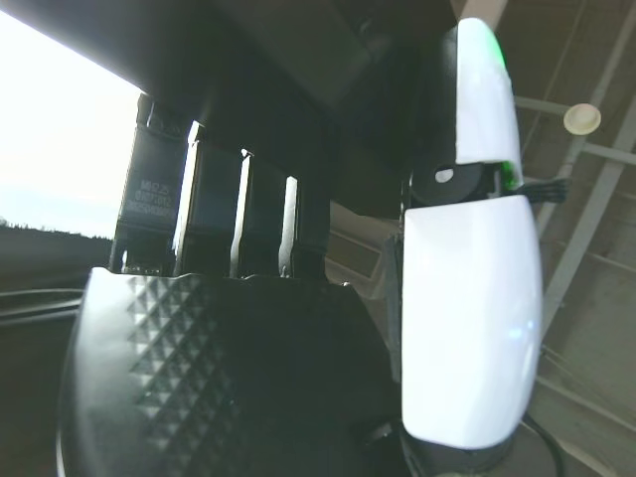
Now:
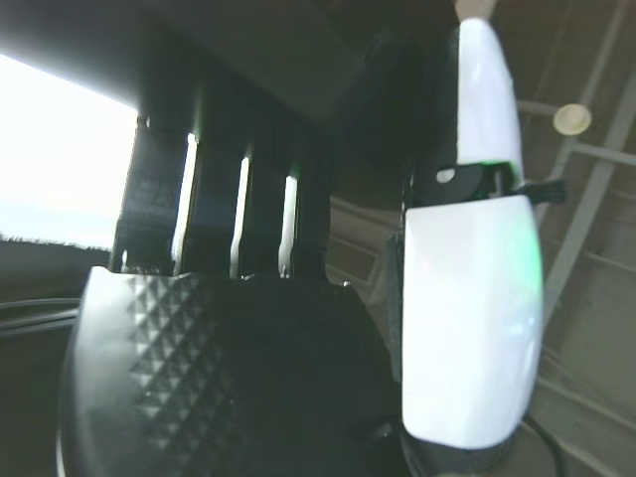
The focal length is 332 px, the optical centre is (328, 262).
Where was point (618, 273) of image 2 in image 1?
[623, 276]
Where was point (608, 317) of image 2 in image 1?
[612, 319]
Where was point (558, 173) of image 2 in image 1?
[566, 173]
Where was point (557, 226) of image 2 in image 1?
[563, 226]
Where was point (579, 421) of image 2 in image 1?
[579, 423]
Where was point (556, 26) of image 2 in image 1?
[568, 23]
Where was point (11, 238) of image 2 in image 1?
[17, 225]
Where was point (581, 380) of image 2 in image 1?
[582, 381]
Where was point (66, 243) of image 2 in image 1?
[71, 232]
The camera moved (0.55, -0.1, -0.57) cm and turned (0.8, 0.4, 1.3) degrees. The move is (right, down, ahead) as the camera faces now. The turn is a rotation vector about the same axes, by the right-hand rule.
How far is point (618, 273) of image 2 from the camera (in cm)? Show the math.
In image 1: (623, 276)
Lens distortion: too large to triangulate
Estimated depth ≈ 212.3 cm
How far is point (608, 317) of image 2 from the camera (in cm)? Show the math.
In image 1: (612, 319)
Lens distortion: too large to triangulate
Estimated depth ≈ 218.1 cm
